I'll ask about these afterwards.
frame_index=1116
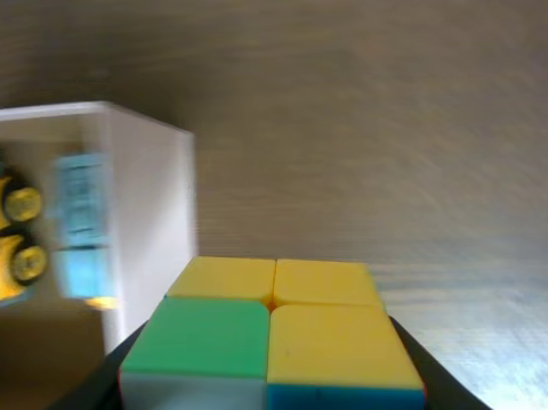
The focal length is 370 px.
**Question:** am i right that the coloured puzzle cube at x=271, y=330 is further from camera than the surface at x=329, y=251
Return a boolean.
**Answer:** False

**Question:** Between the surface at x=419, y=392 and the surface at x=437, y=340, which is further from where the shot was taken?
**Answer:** surface at x=437, y=340

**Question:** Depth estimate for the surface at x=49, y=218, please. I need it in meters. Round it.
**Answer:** 0.27

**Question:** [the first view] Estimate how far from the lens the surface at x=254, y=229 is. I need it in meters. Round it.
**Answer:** 0.25

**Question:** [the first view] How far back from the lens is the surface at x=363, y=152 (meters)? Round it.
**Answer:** 0.24

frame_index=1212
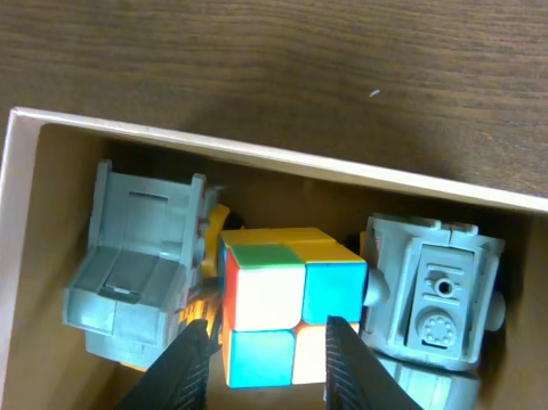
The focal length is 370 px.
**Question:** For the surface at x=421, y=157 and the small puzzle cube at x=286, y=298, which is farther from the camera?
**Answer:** surface at x=421, y=157

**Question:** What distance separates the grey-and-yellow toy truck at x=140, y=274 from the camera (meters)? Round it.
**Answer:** 0.15

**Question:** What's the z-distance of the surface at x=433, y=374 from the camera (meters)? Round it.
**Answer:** 0.14

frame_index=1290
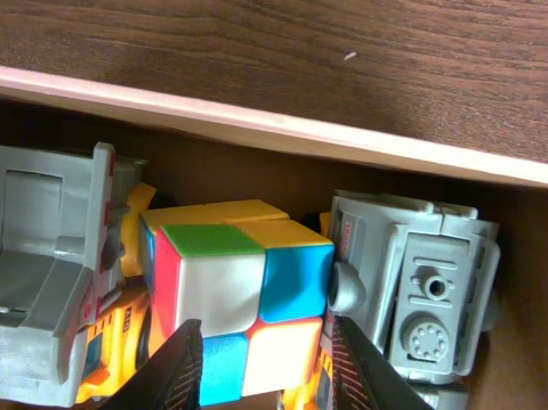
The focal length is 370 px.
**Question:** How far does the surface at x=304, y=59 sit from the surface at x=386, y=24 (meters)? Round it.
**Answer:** 0.04

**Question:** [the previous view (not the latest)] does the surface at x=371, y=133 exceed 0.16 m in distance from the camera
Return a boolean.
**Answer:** True

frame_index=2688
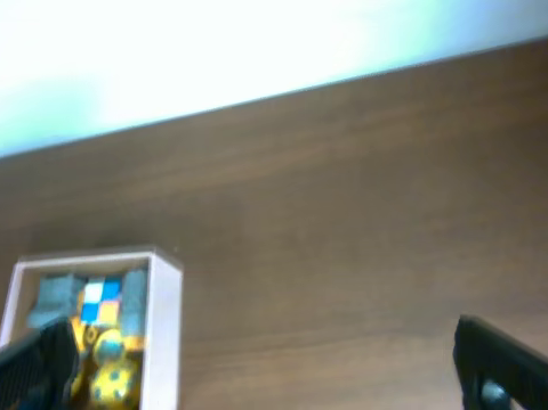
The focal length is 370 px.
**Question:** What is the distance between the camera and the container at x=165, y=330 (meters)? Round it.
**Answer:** 0.45

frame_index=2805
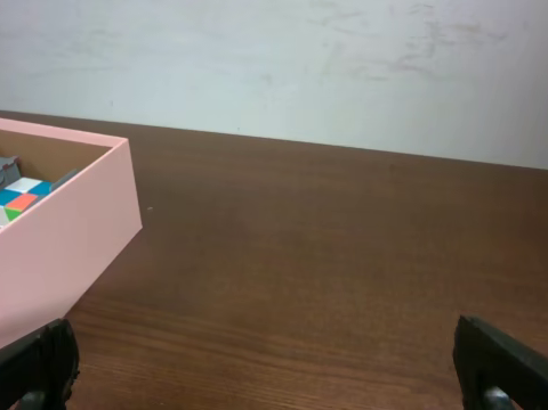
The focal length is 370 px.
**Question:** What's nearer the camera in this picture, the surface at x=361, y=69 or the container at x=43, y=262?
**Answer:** container at x=43, y=262

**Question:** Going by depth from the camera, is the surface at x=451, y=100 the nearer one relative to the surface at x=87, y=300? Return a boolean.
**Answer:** False

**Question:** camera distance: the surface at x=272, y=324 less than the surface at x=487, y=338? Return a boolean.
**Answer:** False

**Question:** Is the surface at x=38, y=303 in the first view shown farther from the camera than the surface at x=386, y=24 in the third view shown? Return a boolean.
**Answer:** True

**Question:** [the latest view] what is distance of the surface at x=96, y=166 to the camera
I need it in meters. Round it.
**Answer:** 0.30

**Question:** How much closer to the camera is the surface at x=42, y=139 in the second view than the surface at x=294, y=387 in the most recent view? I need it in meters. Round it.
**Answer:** 0.13

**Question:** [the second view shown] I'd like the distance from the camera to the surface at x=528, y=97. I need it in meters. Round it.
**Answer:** 0.19

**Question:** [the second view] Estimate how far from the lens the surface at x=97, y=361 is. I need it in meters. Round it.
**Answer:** 0.20

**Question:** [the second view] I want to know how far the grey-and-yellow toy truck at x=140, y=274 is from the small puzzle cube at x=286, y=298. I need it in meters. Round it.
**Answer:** 0.06

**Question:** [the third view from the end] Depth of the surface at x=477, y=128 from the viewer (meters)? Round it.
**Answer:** 0.17

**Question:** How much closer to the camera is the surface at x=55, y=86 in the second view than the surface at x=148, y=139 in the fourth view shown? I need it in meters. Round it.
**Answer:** 0.41

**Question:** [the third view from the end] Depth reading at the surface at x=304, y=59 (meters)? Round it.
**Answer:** 0.17

